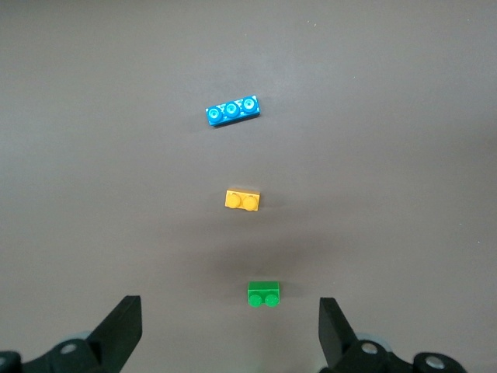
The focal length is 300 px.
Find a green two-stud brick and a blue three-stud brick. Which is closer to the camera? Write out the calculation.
Green two-stud brick: at (263, 294), depth: about 59.5 cm
Blue three-stud brick: at (231, 113), depth: about 53.4 cm
Depths: 53.4 < 59.5
Answer: blue three-stud brick
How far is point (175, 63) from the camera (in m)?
0.563
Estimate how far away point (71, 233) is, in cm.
62.5
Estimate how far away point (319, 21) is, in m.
0.544
